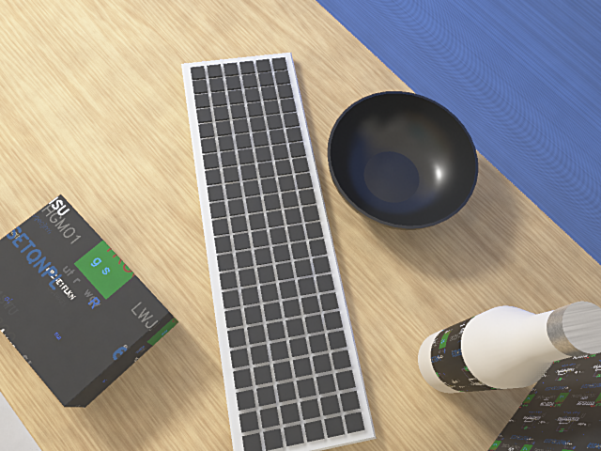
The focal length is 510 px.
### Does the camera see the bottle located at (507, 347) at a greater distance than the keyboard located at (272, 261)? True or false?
False.

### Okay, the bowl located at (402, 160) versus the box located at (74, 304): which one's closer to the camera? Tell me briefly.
The box is nearer.

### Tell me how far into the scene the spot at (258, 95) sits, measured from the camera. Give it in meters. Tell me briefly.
Approximately 0.577 m.

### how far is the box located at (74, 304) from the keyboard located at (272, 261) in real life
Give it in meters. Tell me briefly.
roughly 0.187 m

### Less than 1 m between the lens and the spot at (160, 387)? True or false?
True.

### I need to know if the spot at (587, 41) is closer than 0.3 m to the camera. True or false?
False.

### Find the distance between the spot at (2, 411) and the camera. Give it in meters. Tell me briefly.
Looks like 1.177 m.

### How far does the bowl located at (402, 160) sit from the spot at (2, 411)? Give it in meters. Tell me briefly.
Estimated: 1.126 m.

